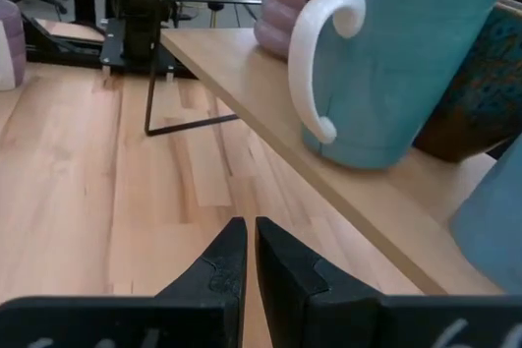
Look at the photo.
Along the viewing direction, how far away is the teal mug near (377,58), in inches?
About 6.9 in from the camera.
From the wrist camera view, is the teal mug near (377,58) on the gripper's left side?
nope
Where along the depth axis is the white handle near (307,29), counting from the camera, in inches?
The white handle near (307,29) sits about 6.5 in away.
